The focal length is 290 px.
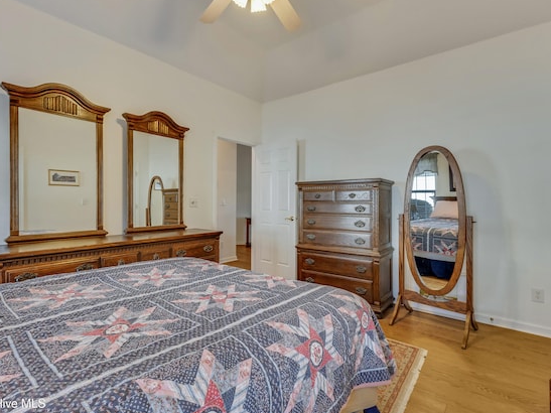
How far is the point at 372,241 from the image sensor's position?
120 inches

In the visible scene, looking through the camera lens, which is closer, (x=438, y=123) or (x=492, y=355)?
(x=492, y=355)

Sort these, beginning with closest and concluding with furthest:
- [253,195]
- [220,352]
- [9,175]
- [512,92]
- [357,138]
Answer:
[220,352], [9,175], [512,92], [357,138], [253,195]

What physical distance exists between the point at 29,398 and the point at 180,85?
134 inches

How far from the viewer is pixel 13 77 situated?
227 centimetres

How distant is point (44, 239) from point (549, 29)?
15.2 feet

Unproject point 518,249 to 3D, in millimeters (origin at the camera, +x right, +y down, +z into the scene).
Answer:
(2242, 395, 2701)

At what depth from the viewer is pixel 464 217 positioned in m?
2.57

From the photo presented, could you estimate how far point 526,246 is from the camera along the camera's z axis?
267cm

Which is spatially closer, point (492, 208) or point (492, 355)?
point (492, 355)

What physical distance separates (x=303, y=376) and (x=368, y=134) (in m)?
3.19

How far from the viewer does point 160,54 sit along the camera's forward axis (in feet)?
10.3

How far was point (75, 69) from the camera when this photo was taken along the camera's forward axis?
2.59m

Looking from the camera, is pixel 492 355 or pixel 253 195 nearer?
pixel 492 355

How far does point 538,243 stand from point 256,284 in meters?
2.72

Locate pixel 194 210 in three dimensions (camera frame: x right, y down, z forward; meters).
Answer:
(-0.99, 0.04, 3.59)

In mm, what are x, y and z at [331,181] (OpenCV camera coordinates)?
(629, -276, 3268)

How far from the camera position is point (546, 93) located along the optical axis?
259 centimetres

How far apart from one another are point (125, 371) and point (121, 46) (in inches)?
125

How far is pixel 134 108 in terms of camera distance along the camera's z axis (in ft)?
9.87

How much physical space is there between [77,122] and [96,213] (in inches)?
32.0

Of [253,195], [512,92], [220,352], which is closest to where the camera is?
[220,352]

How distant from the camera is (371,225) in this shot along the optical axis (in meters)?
3.06
